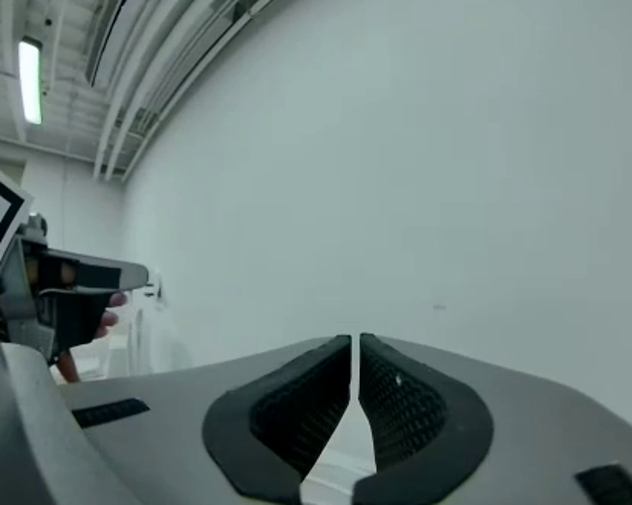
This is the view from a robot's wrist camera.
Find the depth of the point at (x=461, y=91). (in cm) 38.5 centimeters.
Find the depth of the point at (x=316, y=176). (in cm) 63.4 centimeters.
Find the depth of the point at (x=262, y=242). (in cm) 76.4 centimeters.
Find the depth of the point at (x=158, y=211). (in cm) 155.8 centimeters.
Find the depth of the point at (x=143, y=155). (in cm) 225.0 centimeters.
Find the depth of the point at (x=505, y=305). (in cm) 33.9 centimeters.
